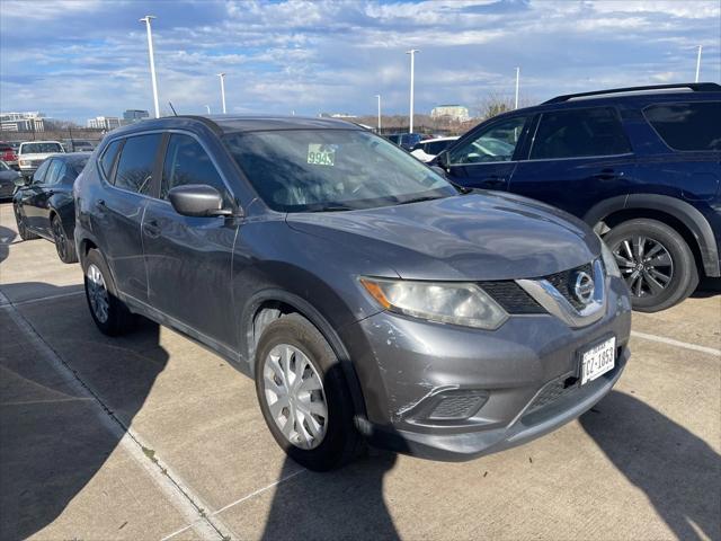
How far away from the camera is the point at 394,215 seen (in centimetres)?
307

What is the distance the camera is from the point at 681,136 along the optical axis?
4.97 metres

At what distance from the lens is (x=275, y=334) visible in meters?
2.93

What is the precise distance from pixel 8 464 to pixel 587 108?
5353 millimetres

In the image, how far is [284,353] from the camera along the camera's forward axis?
2.94 m

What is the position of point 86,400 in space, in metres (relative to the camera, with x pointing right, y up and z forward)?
(-1.84, -0.87, 3.94)

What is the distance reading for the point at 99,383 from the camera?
165 inches

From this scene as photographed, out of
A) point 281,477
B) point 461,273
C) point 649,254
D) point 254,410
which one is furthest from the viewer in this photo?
point 649,254

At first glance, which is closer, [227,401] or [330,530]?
[330,530]

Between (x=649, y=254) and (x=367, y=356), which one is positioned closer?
(x=367, y=356)

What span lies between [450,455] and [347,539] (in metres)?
0.58

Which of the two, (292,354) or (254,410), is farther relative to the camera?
(254,410)

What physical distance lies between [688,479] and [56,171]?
9.05 metres

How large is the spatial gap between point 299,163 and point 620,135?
328 cm

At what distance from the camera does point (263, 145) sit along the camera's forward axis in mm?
3561

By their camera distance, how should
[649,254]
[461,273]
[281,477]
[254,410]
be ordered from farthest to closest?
1. [649,254]
2. [254,410]
3. [281,477]
4. [461,273]

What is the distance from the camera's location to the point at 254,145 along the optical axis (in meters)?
3.54

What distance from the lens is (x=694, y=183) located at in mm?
4785

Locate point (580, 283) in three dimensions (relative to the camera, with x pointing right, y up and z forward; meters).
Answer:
(1.03, -0.06, 2.76)

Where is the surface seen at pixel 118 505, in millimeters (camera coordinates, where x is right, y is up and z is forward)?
(-1147, -1115, 2793)

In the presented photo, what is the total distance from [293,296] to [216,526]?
108 cm

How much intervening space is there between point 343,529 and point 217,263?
1564mm

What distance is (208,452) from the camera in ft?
10.6
